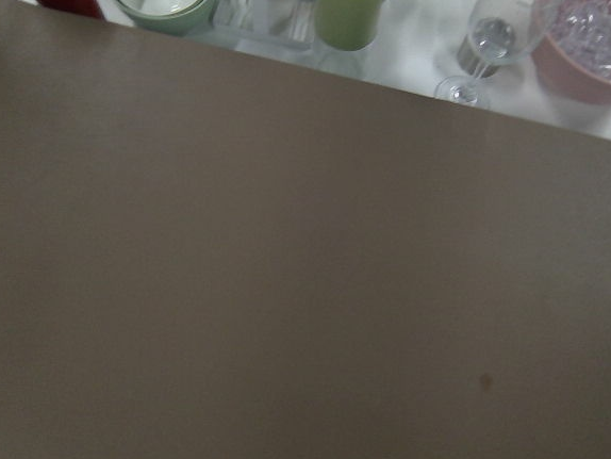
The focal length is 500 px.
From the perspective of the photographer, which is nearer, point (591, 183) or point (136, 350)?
point (136, 350)

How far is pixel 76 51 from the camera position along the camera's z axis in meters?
0.512

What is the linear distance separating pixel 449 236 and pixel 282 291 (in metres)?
0.166

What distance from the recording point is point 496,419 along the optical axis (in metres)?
0.418

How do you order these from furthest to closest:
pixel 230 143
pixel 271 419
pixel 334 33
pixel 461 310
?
1. pixel 334 33
2. pixel 230 143
3. pixel 461 310
4. pixel 271 419

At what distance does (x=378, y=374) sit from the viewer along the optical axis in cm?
42.6

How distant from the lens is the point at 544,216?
0.477 meters

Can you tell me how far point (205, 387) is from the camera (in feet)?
1.368

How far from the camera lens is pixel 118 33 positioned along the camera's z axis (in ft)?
1.710

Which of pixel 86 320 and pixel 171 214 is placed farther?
pixel 171 214

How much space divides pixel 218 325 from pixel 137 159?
0.179 m

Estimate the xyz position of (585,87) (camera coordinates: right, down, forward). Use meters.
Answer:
(0.317, -0.160, 0.554)

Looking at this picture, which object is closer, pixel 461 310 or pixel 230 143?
pixel 461 310

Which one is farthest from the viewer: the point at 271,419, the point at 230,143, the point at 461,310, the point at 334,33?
the point at 334,33

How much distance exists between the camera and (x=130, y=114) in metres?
0.492

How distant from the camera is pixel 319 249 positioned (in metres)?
0.458

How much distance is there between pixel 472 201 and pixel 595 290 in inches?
5.47

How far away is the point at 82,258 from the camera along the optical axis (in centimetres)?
44.7

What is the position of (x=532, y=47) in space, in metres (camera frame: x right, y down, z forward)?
(0.233, -0.187, 0.504)

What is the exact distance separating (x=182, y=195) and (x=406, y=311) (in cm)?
23.3

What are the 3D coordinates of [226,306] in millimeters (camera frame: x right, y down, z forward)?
(-70, 68, 439)

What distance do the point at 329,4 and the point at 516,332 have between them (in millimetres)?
364

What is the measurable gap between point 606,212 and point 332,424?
33.3 cm
